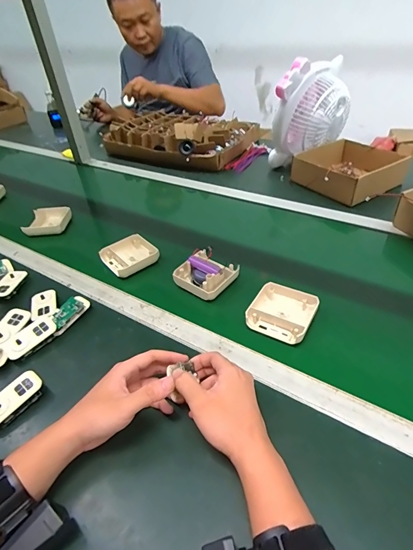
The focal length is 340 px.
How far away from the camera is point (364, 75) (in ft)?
6.338

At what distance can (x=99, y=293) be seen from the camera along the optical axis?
616 millimetres

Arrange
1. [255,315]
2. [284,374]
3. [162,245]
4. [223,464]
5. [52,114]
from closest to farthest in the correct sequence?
[223,464]
[284,374]
[255,315]
[162,245]
[52,114]

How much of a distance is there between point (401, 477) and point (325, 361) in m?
0.225

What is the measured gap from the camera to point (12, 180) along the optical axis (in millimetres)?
1070

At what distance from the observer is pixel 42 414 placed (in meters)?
0.450

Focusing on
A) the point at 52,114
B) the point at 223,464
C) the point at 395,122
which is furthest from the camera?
the point at 395,122

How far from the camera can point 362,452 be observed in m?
0.373

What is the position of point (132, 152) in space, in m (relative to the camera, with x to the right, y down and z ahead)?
(-0.239, -0.398, 1.102)

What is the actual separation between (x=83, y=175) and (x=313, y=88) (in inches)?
30.47

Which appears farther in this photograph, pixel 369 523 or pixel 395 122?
pixel 395 122

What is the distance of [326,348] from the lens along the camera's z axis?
0.569 meters

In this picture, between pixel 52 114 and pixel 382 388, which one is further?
pixel 52 114

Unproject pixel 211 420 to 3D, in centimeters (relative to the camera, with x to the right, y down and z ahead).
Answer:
(0.5, 14.8, 34.5)

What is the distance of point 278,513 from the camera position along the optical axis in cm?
28.8

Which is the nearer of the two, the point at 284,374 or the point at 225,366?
the point at 225,366

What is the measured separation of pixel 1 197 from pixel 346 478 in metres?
1.025

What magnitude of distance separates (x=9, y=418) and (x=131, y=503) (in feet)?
0.639

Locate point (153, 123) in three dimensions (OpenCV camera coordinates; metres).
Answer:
(-0.182, -0.522, 1.169)

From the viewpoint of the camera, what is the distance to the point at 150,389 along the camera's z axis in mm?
362

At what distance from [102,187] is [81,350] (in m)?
0.880

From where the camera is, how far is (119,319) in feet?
1.845

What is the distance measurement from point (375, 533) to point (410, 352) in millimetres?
275
